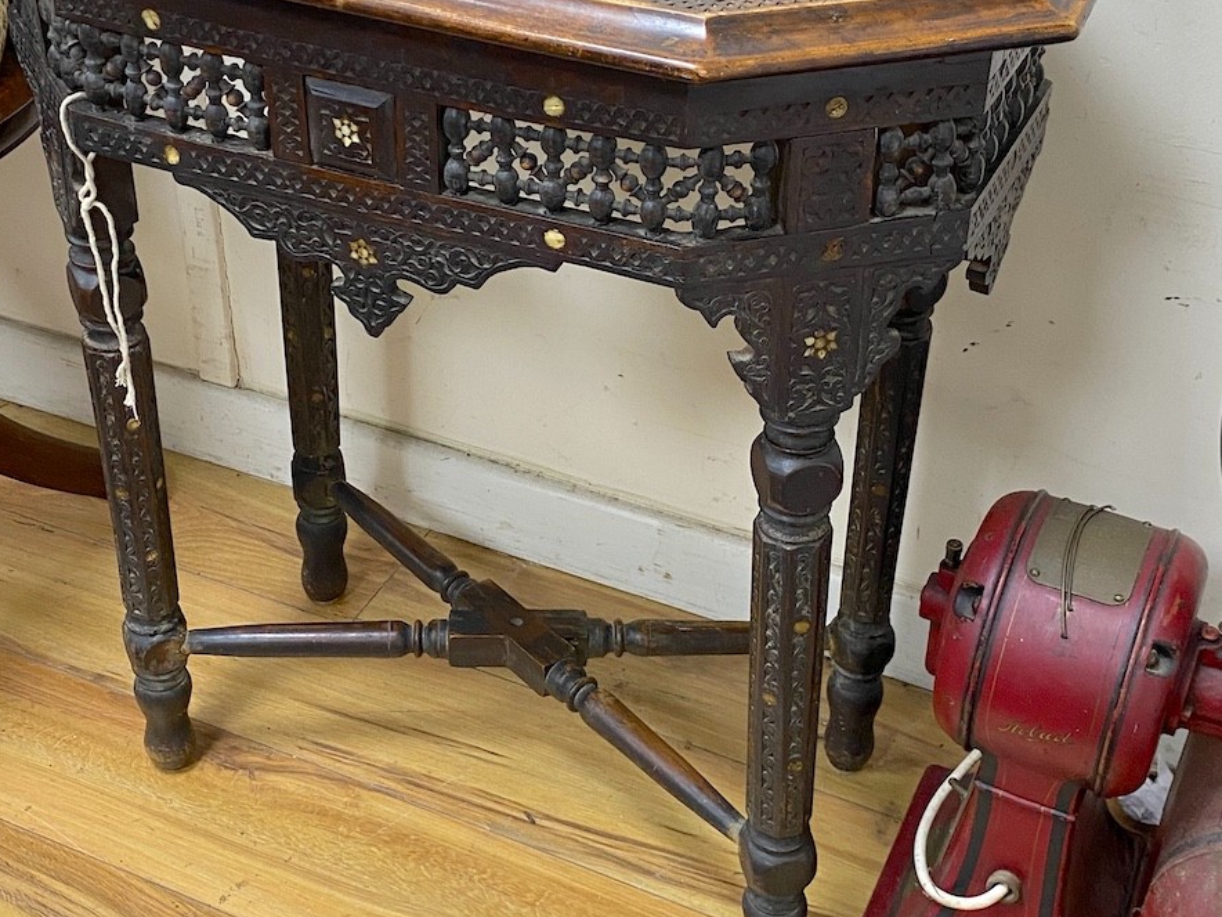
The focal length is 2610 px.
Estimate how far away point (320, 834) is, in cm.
173.3
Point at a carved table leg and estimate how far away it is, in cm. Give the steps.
Position in the image: (132, 458)
Endpoints: (47, 115), (172, 766)
Span in pixels = √((172 − 47)² + (766 − 115)²) = 663 px
True span ≈ 42.0 cm
Distance = focal length × true span / span in pixels = 2610 × 42.0 / 663 = 165.3 cm
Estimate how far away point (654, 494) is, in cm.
189.8
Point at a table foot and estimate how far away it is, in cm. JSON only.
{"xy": [774, 908], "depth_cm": 156.7}
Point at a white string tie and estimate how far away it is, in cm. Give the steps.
Position in the image: (101, 273)
Endpoints: (68, 97), (134, 412)
Span in pixels = √((134 − 68)² + (412 − 97)²) = 322 px
True span ≈ 19.0 cm
Distance = focal length × true span / span in pixels = 2610 × 19.0 / 322 = 154.0 cm
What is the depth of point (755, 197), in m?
1.315
